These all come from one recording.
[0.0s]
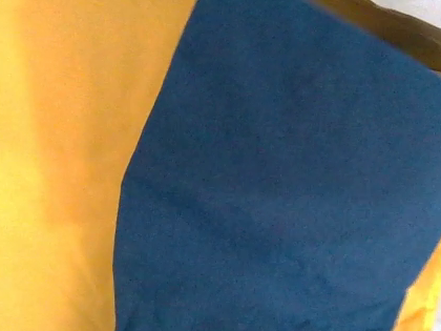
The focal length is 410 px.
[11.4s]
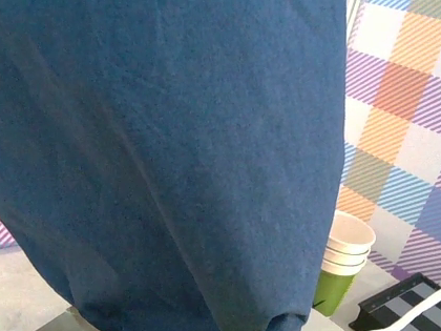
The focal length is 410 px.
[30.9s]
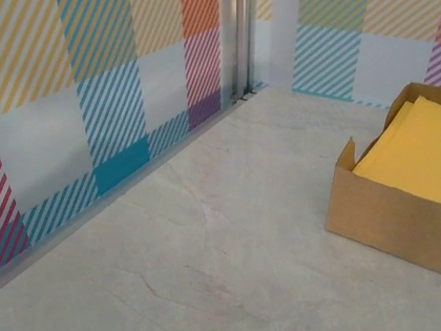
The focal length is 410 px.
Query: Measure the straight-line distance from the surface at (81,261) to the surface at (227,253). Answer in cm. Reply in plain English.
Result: Best guess: 10.1cm.
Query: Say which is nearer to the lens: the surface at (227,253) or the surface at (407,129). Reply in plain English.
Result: The nearer one is the surface at (227,253).
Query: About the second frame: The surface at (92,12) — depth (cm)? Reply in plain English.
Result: It's roughly 6.9cm from the lens.
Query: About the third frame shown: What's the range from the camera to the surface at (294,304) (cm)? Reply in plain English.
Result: Estimated at 24.8cm.
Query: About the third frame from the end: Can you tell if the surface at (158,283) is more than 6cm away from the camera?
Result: Yep.
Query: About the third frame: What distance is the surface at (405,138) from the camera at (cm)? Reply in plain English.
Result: 37.0cm from the camera.
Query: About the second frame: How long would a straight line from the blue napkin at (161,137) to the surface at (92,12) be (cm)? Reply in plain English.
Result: I get 2.2cm.
